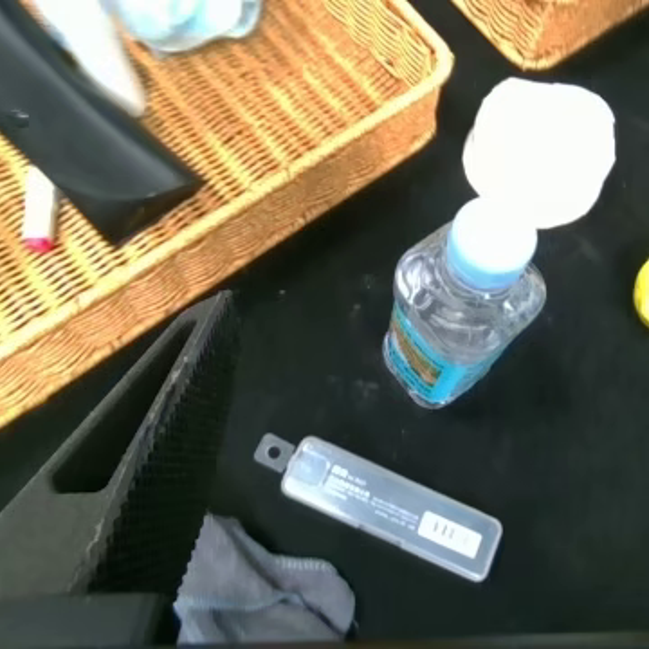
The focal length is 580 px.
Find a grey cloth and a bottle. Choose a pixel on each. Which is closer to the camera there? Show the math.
Grey cloth: at (260, 595), depth: about 29.4 cm
Bottle: at (467, 280), depth: about 21.8 cm
Compare the depths: 21.8 < 29.4
Answer: bottle
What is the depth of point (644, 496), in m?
0.348
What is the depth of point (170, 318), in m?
0.365
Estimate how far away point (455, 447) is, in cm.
34.6
